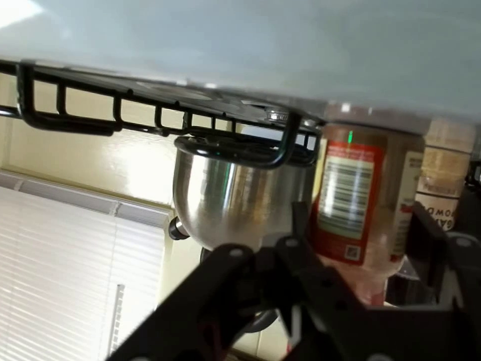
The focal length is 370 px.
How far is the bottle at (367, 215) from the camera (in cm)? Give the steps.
True size: about 3.9 cm
Endpoints: (312, 206), (409, 222)
Size in the image = sqrt((409 - 312)^2 + (222 - 206)^2) = 98 px
Depth = focal length * true size / size in the image = 370 * 3.9 / 98 = 14.7 cm
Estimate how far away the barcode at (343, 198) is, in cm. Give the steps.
True size: about 3.0 cm
Endpoints: (337, 234), (350, 159)
Size in the image = sqrt((350 - 337)^2 + (234 - 159)^2) = 76 px
Depth = focal length * true size / size in the image = 370 * 3.0 / 76 = 14.6 cm
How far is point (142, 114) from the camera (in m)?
1.03
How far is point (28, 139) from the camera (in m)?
1.18
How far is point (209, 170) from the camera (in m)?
0.38
